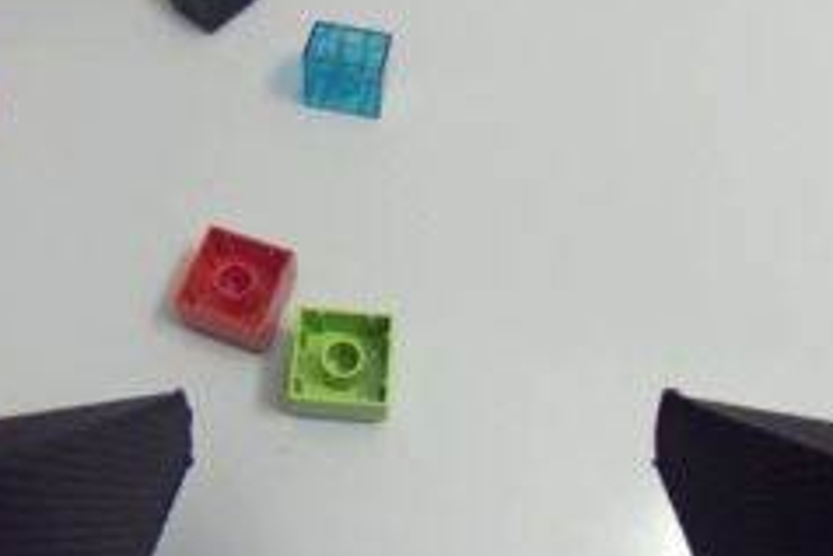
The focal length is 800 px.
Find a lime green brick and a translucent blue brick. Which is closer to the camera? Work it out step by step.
Lime green brick: at (337, 365), depth ≈ 25.8 cm
Translucent blue brick: at (344, 57), depth ≈ 30.0 cm
Comparison: 25.8 < 30.0
Answer: lime green brick
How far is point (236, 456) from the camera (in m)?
0.249
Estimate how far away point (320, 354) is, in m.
0.261
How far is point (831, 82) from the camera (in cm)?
36.2
